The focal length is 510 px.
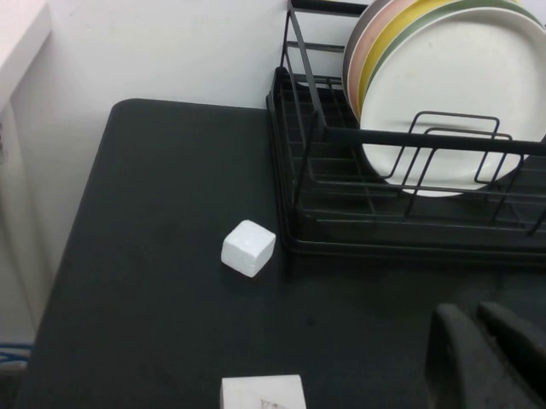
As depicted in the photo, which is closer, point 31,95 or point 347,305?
point 347,305

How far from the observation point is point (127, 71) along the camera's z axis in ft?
2.231

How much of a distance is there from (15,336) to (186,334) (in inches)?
26.36

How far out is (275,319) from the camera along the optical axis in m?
0.423

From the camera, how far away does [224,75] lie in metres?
0.689

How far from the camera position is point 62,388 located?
1.179ft

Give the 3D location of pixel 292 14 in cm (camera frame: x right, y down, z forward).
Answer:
(2.6, -23.0, 60.3)

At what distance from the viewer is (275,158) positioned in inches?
23.51

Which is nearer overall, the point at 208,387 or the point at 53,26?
the point at 208,387

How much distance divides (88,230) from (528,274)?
1.372 feet

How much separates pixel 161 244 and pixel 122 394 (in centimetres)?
15.3

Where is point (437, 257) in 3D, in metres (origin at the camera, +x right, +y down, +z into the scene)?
(0.160, 0.044, 0.494)

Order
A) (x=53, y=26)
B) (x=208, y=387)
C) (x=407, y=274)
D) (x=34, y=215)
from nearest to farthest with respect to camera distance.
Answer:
(x=208, y=387) < (x=407, y=274) < (x=53, y=26) < (x=34, y=215)

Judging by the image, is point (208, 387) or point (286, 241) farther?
point (286, 241)

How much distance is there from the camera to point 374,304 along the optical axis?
0.447m

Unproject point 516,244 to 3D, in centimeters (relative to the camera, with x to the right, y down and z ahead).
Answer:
(23.6, 3.1, 49.7)

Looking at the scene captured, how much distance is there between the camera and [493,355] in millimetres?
87

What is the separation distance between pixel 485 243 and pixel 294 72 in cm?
34.2

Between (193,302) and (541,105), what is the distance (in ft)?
1.363

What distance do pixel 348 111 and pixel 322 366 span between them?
395 millimetres

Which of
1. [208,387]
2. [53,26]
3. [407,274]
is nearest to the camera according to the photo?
[208,387]

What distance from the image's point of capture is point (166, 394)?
363 millimetres

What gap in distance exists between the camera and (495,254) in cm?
49.3
